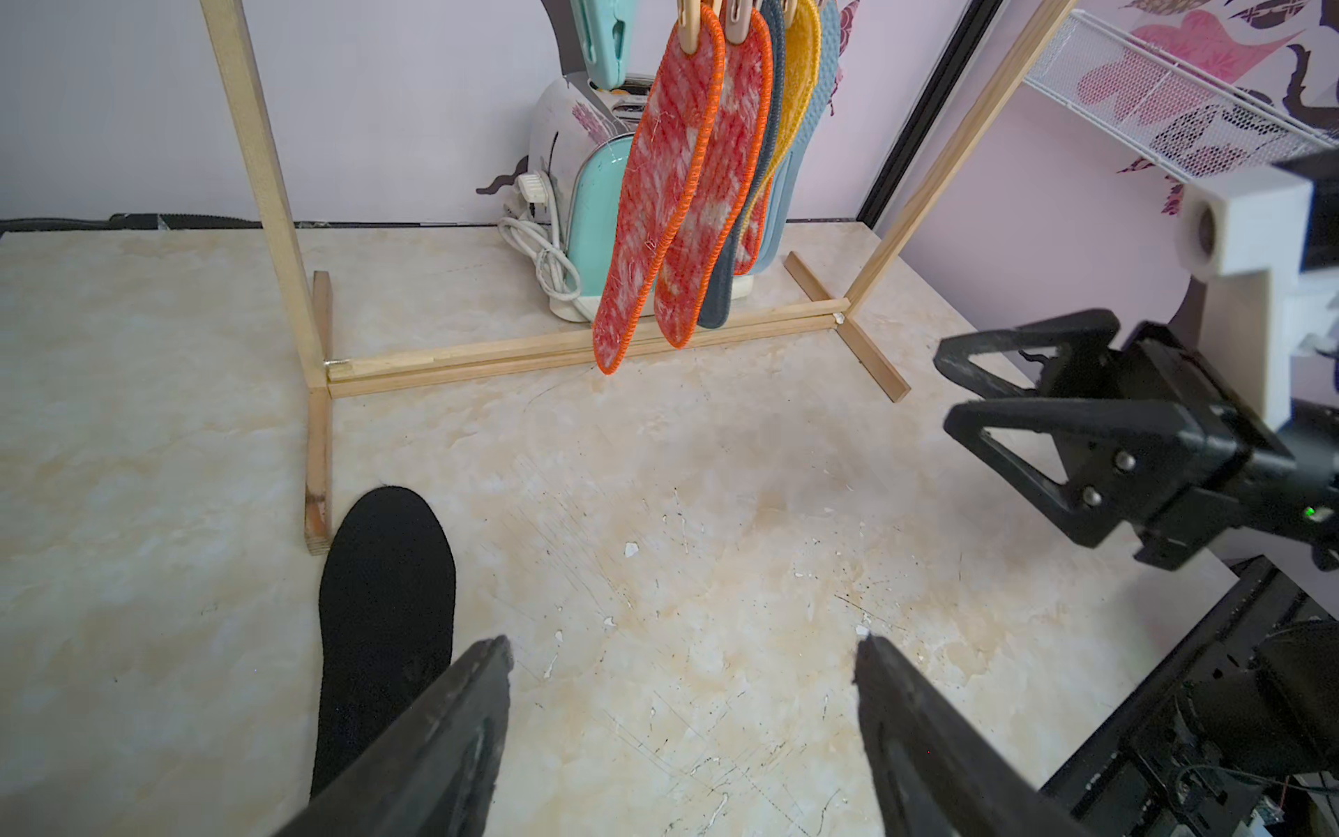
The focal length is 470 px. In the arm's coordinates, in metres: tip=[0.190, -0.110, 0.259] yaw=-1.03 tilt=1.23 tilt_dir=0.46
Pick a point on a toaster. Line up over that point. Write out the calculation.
Toaster: pixel (579, 182)
Where the gripper would land: (581, 798)
Error right in the picture ≈ -0.067 m
Error up in the picture ≈ 0.399 m
Picture right, in the arm's axes = (cos(yaw), sin(yaw)) = (cos(-1.03), sin(-1.03)) = (0.515, -0.857)
Picture up, in the arm's axes = (-sin(yaw), cos(yaw)) = (0.857, 0.515)
Move = error right · picture right + error up · picture up = -0.067 · (0.515, -0.857) + 0.399 · (0.857, 0.515) = (0.307, 0.263) m
Goal = tip + move = (0.190, -0.110) + (0.307, 0.263) = (0.497, 0.153) m
Distance to move = √(0.307² + 0.263²) = 0.404 m
Lined up before the move (within 0.02 m)? 0.404 ≥ 0.02, so no
